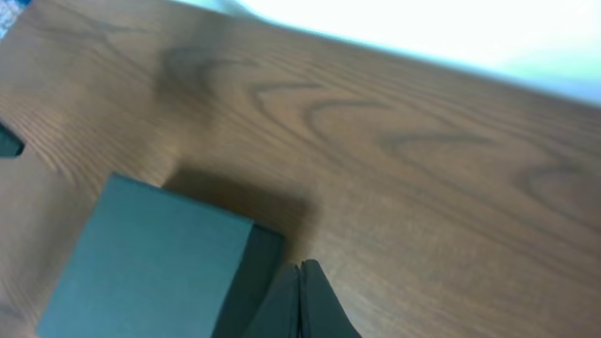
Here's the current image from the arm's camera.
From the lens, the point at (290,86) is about 17 in away.
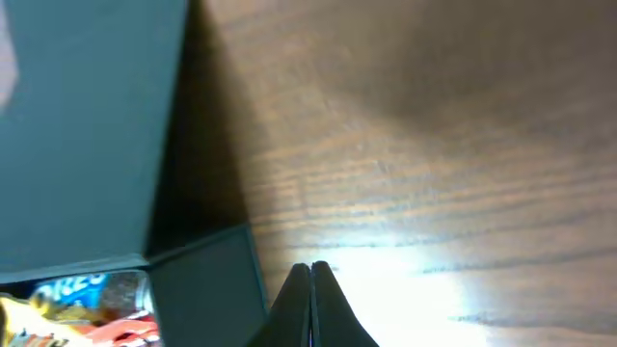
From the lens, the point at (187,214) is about 9 in away.
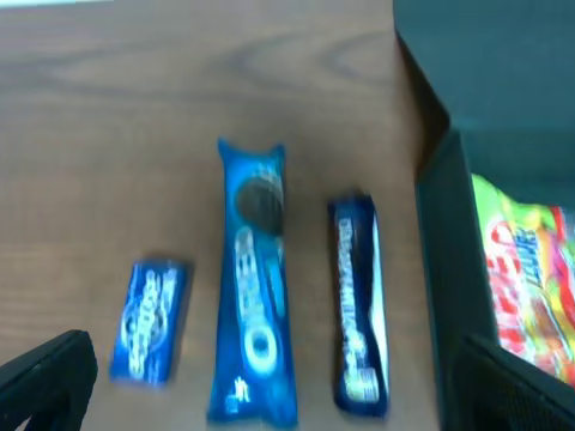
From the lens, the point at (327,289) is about 11 in away.
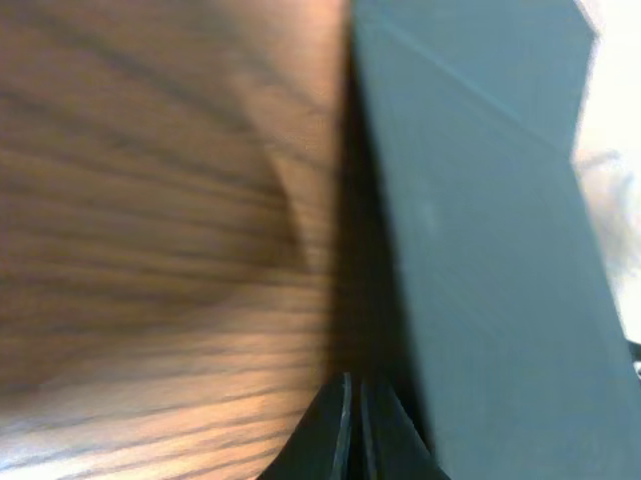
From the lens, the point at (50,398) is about 3 in away.
